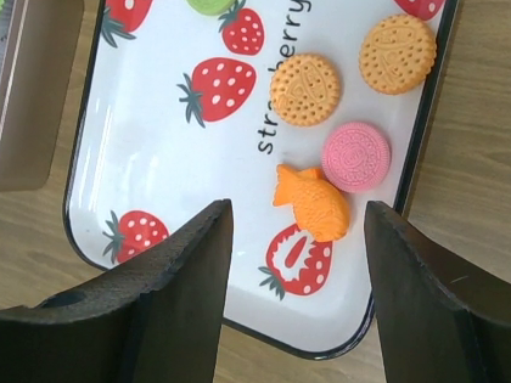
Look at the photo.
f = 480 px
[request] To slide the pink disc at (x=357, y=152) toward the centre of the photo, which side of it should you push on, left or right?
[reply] right
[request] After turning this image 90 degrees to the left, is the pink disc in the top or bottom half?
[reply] top
